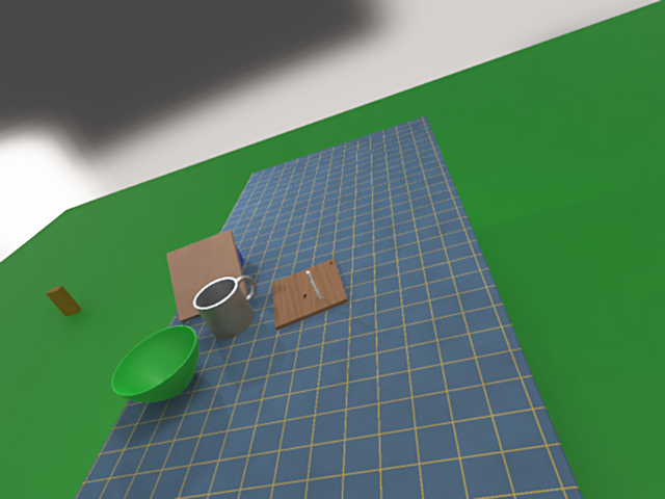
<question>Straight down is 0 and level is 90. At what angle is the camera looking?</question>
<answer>61°</answer>
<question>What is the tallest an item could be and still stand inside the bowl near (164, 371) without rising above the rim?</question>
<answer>7cm</answer>
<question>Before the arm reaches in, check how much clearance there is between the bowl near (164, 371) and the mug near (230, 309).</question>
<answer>4cm</answer>
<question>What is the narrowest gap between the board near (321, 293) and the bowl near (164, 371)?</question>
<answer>14cm</answer>
